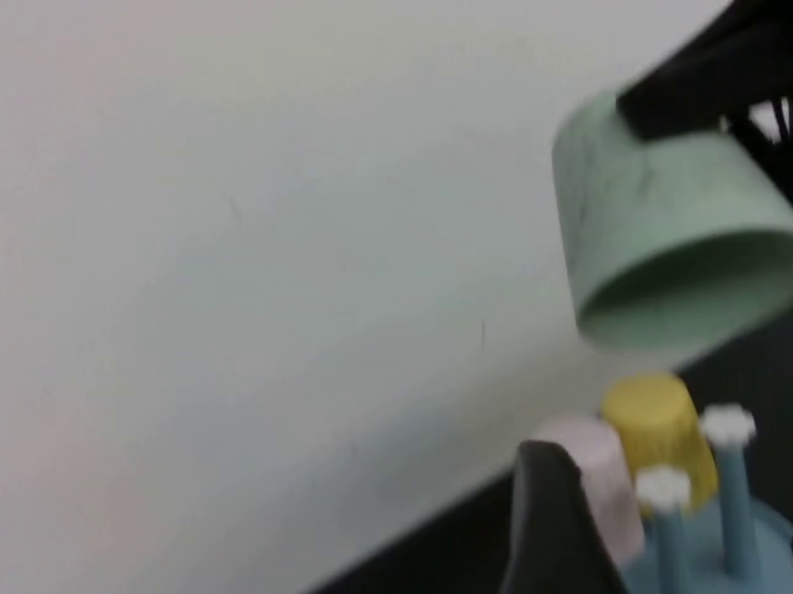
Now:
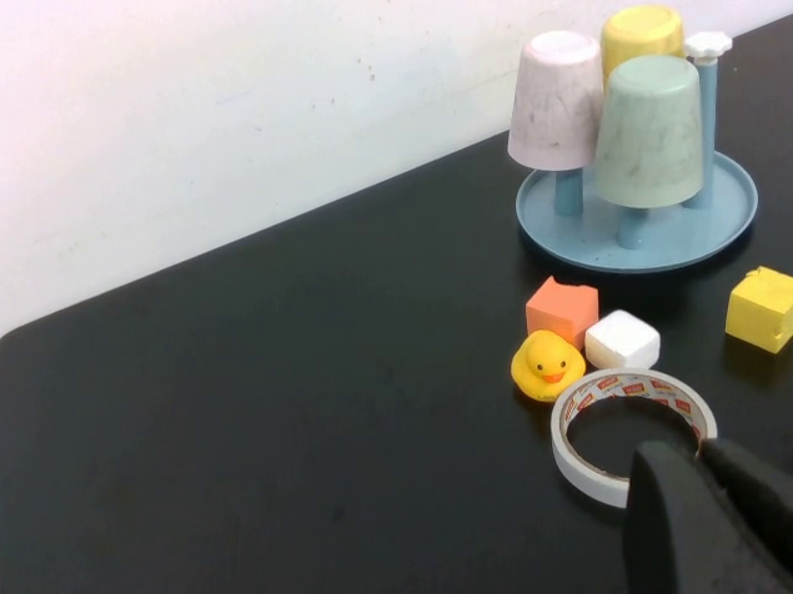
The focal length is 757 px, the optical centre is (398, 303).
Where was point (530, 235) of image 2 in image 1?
out of view
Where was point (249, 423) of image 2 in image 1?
out of view
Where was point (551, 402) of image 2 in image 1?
out of view
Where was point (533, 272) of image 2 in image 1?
out of view
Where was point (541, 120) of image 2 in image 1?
hidden
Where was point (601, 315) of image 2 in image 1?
out of view
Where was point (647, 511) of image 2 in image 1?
on the gripper
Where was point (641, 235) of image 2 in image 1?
out of view
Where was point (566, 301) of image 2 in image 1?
out of view
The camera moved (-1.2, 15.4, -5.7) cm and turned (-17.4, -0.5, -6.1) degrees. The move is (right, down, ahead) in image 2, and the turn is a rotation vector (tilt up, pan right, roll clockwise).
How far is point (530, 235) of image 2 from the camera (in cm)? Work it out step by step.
Same point in image 1: out of view, so can't triangulate
Estimated depth ≈ 63.4 cm
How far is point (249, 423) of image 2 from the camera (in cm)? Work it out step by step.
Same point in image 1: out of view, so can't triangulate
Estimated depth ≈ 53.6 cm
